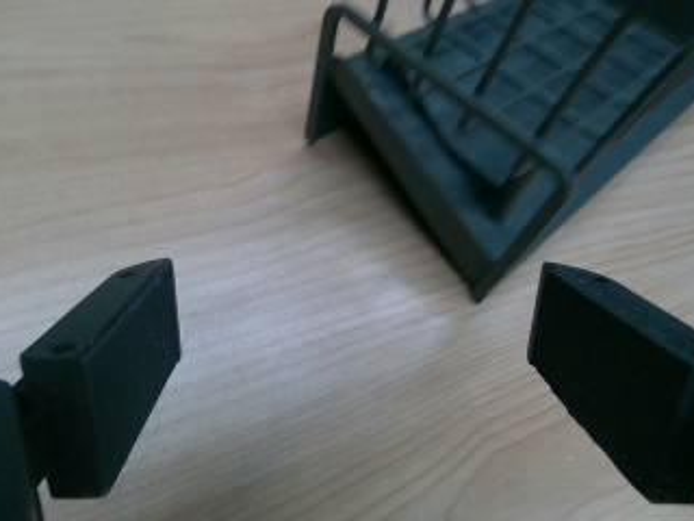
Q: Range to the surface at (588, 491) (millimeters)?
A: 142 mm.
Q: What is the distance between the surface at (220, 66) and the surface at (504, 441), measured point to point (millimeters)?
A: 189 mm.
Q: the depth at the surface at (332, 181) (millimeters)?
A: 188 mm.
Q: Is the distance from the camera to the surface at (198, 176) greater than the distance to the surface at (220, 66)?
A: No.
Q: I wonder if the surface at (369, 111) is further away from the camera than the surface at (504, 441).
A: Yes.
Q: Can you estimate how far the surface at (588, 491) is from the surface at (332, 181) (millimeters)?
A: 133 mm.
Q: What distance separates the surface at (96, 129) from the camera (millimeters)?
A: 175 mm.
